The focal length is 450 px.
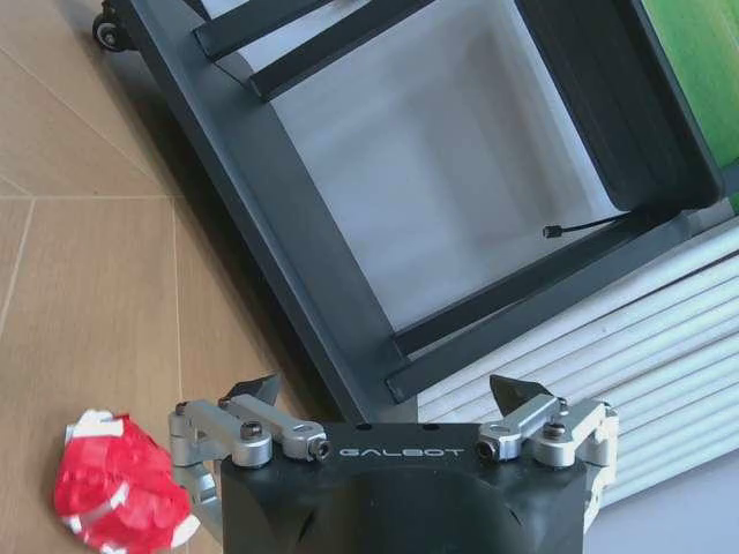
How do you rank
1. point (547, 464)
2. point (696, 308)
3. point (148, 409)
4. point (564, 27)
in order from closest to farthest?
1. point (547, 464)
2. point (148, 409)
3. point (564, 27)
4. point (696, 308)

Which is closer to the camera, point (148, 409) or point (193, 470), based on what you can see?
point (193, 470)

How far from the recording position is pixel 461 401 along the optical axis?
785 mm

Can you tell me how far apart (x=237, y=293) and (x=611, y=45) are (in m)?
0.58

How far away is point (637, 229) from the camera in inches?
25.94

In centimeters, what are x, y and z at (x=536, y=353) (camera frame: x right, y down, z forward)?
(29.4, 12.4, 76.1)

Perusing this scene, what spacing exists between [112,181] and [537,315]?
51.6 cm

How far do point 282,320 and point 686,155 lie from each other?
0.57 m

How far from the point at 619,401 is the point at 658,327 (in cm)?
14.4

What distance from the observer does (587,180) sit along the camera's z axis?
33.51 inches

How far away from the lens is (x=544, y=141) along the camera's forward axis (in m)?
0.84

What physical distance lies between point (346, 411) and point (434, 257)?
18.98 inches

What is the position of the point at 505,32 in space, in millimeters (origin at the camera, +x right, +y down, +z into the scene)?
(261, -456, 817)

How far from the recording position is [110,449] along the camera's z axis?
0.23m

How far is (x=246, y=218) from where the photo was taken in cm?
46.8

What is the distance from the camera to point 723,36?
785 millimetres

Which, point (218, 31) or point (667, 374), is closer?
point (218, 31)

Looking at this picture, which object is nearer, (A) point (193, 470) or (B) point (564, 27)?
(A) point (193, 470)

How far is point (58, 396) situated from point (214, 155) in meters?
0.28

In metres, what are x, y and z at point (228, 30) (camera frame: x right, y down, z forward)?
(-0.171, -0.318, 0.565)

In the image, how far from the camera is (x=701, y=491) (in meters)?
0.77

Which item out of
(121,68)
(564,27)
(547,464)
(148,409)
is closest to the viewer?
(547,464)

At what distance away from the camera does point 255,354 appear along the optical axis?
50.7 centimetres
